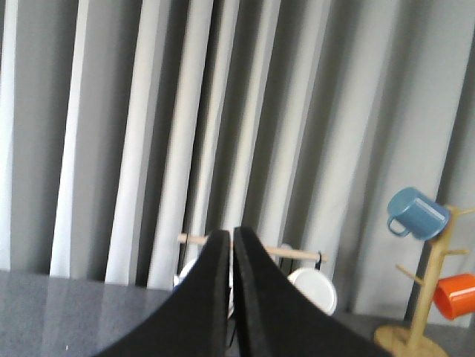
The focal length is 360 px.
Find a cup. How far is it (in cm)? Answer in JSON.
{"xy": [312, 282], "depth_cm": 52.9}
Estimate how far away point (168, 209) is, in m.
0.695
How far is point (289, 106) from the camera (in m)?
0.684
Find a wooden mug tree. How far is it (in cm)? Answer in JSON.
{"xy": [404, 342], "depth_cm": 67.9}
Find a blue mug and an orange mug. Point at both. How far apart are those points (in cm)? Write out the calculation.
Blue mug: at (424, 219), depth ≈ 60.0 cm
Orange mug: at (454, 295), depth ≈ 62.9 cm
Offset in the image plane ≈ 15.1 cm
Depth offset = 62.9 - 60.0 = 2.9 cm
Total distance = sqrt(offset in the image plane^2 + depth offset^2) = sqrt(15.1^2 + 2.9^2) = 15.4 cm
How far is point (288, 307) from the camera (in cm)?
7.2
